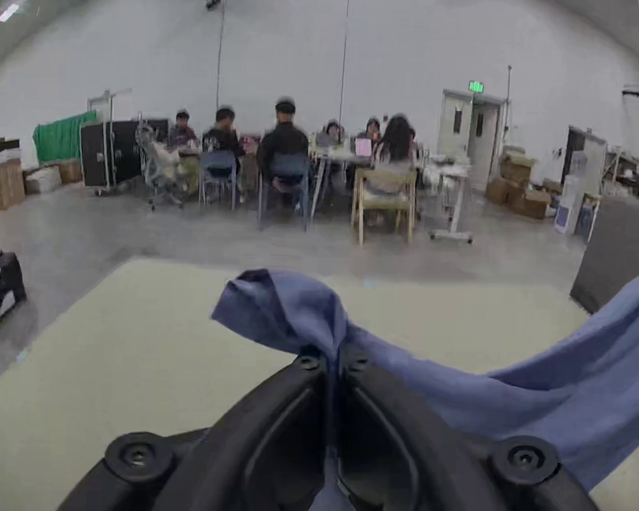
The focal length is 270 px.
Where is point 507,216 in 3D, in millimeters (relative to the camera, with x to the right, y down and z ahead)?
(3299, -629, 4066)

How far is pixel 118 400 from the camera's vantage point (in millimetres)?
482

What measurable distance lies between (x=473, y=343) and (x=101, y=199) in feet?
17.35

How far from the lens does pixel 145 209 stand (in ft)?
10.82

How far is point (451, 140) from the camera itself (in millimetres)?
5083

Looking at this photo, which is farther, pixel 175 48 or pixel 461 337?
pixel 175 48

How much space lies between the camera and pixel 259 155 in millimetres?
2470

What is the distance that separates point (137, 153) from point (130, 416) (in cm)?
542.9

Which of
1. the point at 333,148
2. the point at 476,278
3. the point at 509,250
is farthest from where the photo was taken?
the point at 333,148

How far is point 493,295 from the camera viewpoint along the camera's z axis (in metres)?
0.95

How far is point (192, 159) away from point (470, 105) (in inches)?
216.34

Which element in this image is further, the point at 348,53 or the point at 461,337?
the point at 348,53

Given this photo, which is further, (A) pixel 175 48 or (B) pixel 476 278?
(A) pixel 175 48

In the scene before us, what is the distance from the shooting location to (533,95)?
4.26 meters

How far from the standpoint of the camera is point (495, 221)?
3675 mm

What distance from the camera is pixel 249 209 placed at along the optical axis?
345.2 cm

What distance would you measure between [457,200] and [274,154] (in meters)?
1.93

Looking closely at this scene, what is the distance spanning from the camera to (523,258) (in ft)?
8.03

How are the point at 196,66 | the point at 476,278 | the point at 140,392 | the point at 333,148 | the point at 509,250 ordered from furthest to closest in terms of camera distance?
the point at 196,66 → the point at 333,148 → the point at 509,250 → the point at 476,278 → the point at 140,392

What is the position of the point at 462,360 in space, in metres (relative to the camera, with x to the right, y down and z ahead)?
(0.391, 0.302, 0.668)

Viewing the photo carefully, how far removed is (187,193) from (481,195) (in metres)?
5.87

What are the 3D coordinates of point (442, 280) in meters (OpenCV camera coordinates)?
(0.972, 0.212, 2.033)

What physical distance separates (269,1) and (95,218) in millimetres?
5163
